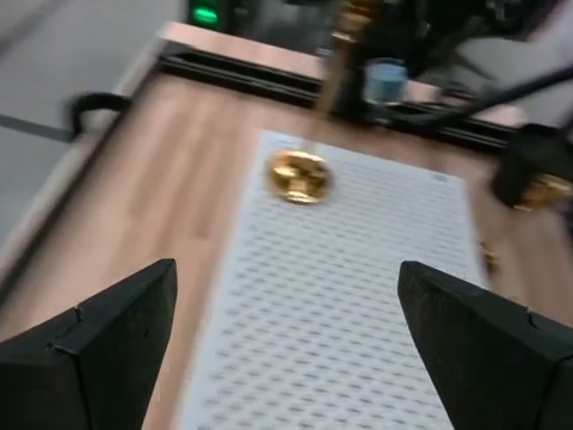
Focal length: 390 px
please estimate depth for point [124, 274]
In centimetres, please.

44.9 centimetres from the camera.

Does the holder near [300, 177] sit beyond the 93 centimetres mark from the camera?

no

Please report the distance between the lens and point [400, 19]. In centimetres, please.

Its depth is about 45.1 centimetres.

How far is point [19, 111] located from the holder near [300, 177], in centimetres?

Just about 189.9 centimetres.

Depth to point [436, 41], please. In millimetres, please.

464 millimetres or so.

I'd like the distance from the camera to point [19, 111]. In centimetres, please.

Point [19, 111] sits about 172.2 centimetres away.

